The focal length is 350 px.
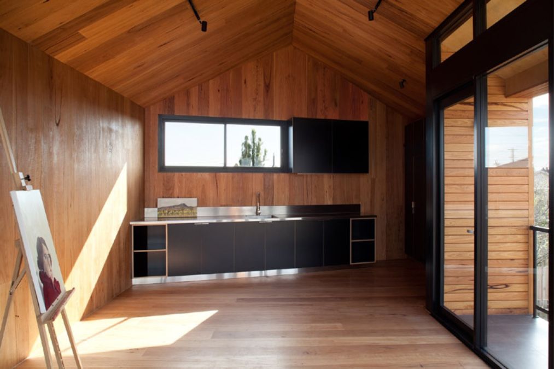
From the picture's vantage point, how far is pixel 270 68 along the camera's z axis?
17.1 ft

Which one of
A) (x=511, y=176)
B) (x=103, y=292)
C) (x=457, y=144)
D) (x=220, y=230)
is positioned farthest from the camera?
(x=220, y=230)

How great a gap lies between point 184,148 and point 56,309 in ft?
11.1

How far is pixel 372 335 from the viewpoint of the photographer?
282 centimetres

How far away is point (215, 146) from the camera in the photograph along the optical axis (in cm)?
501

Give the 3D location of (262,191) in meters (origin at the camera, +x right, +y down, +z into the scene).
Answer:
(-0.22, 0.10, 5.15)

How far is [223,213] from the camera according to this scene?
495 centimetres

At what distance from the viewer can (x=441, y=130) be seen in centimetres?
322

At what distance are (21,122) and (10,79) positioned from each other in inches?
11.0

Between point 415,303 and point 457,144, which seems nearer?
point 457,144

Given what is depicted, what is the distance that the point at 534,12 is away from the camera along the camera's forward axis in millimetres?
1934

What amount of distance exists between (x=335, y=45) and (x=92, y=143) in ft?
10.2

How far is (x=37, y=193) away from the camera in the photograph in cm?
197

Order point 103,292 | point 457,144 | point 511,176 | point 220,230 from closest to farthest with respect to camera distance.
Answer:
point 511,176 < point 457,144 < point 103,292 < point 220,230

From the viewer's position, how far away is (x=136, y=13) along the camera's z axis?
8.66 ft

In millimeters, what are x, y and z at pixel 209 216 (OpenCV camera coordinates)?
(-951, 452, 4867)

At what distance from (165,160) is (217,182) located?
2.58 feet

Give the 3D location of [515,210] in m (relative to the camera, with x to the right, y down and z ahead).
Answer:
(1.52, 0.16, 2.22)

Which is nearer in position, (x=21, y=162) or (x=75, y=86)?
(x=21, y=162)

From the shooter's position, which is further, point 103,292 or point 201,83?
point 201,83

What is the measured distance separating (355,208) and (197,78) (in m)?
3.06

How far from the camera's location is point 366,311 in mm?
3367

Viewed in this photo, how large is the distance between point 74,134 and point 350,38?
3089mm
